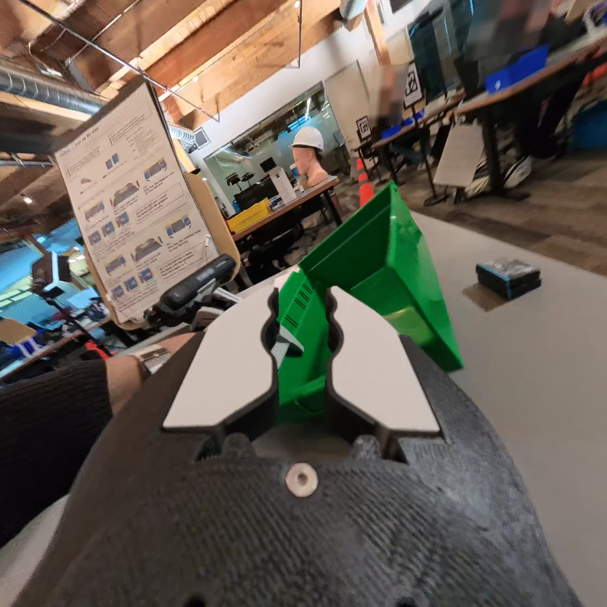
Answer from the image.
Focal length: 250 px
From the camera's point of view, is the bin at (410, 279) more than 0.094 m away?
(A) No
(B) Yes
B
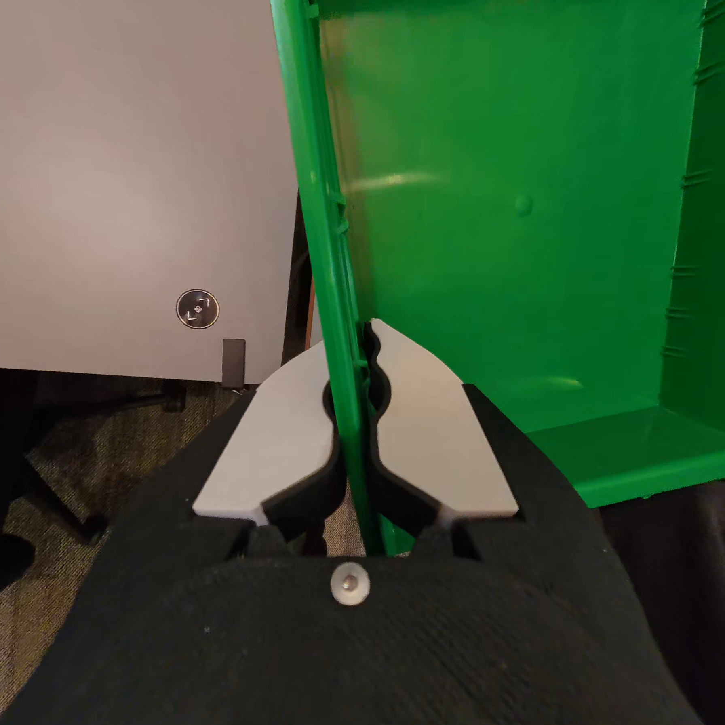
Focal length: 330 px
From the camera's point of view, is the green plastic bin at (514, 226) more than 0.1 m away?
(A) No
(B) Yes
B
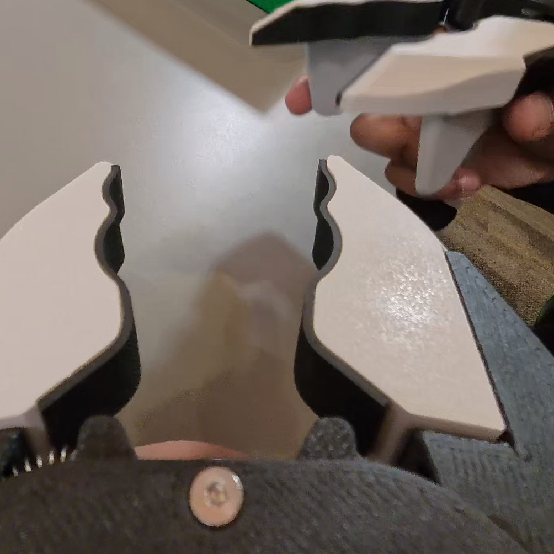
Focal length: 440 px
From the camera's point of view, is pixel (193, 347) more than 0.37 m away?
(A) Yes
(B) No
B
